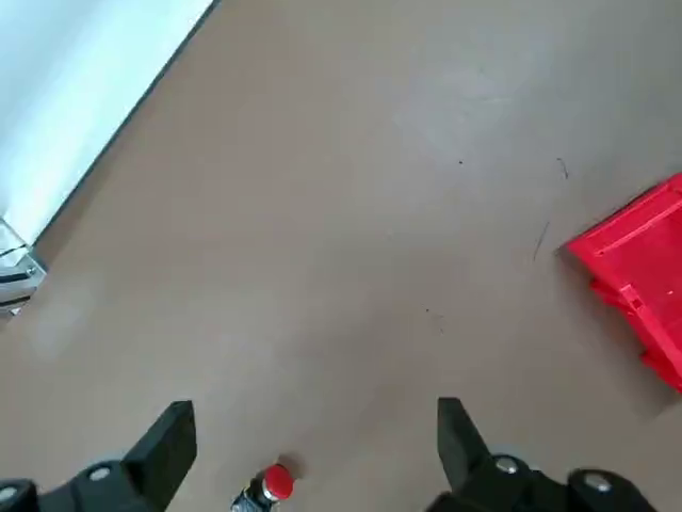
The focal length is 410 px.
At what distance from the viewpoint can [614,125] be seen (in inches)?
14.86

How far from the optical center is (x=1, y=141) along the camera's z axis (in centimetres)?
49.0

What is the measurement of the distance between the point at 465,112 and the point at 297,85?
0.172m

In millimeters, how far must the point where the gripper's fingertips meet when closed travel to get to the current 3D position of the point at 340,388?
323

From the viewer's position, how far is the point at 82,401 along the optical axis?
1.748 feet

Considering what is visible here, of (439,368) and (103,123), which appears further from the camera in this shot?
(103,123)

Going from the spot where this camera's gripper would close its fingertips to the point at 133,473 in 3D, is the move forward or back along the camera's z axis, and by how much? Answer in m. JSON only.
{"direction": "back", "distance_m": 0.050}

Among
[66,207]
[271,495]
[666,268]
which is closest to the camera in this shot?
[666,268]

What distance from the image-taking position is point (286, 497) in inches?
18.35

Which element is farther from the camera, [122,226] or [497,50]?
[122,226]

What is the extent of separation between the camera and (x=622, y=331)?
15.76 inches

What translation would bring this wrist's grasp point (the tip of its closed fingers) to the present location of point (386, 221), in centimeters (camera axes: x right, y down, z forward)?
(5.4, -9.2, 27.3)

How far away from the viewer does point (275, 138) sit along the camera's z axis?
17.27 inches

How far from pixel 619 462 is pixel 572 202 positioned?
270 millimetres

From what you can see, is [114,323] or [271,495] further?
[114,323]

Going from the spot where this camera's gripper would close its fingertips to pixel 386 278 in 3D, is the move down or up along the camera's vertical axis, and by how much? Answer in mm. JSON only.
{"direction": "up", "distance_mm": 32}

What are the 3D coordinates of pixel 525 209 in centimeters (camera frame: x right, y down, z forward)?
(17.9, -4.7, 40.2)

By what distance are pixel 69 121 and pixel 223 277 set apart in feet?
0.852

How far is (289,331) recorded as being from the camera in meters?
0.466

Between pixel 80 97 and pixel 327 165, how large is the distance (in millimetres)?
304

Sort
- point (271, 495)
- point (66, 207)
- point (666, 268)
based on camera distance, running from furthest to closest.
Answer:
point (66, 207)
point (271, 495)
point (666, 268)

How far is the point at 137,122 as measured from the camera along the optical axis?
1.530 feet

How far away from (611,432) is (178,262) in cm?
49.9

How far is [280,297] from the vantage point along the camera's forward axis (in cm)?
46.2

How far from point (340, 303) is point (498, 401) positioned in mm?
196

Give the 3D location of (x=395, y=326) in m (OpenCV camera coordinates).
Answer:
(0.057, 0.074, 0.443)

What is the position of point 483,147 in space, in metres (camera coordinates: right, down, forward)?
(0.137, -0.107, 0.402)
